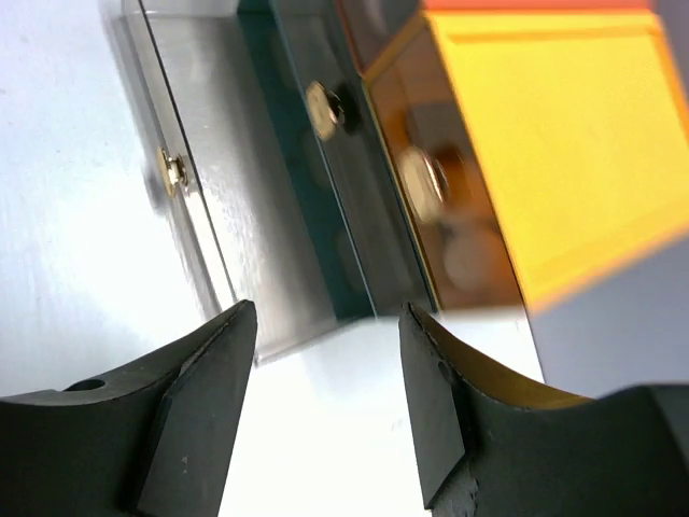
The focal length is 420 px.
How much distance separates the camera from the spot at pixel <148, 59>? 37.8cm
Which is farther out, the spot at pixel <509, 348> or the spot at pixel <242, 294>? the spot at pixel <509, 348>
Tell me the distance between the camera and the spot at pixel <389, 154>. 27.8cm
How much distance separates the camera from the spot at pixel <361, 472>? 40.9cm
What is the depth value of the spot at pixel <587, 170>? 25.6cm
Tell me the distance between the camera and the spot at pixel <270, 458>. 37.2cm
